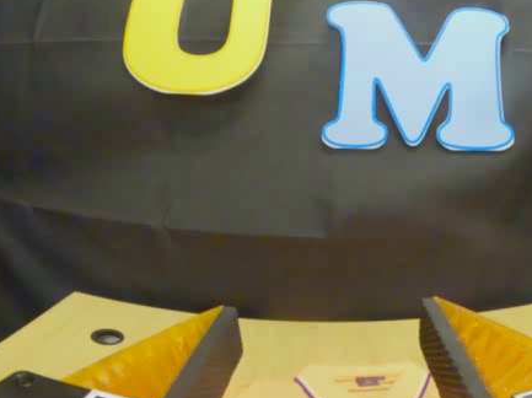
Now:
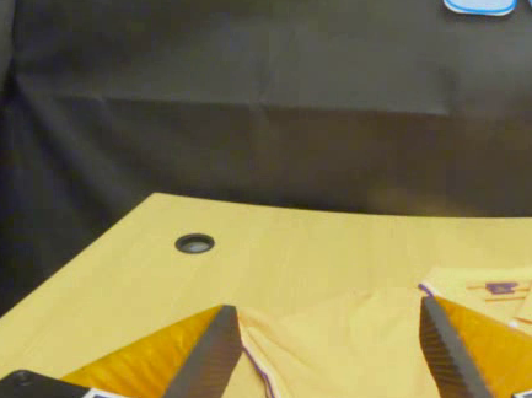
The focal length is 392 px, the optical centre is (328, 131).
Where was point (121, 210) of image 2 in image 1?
[46, 304]
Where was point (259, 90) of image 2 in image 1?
[161, 211]
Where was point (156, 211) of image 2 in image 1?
[76, 307]
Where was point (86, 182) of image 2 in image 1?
[16, 276]
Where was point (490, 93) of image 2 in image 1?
[363, 216]
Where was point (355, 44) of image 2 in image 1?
[241, 175]
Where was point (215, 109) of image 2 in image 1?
[125, 225]
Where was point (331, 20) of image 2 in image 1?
[220, 153]
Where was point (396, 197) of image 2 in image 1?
[284, 307]
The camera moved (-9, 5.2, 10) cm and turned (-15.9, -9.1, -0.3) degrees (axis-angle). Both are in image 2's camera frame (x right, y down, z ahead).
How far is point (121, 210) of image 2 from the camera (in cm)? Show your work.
Same point in image 1: (46, 304)
Lens distortion: too large to triangulate
Estimated depth ≈ 78.6 cm
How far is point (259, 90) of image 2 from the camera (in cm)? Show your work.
Same point in image 1: (161, 211)
Lens distortion: too large to triangulate
Estimated depth ≈ 67.0 cm
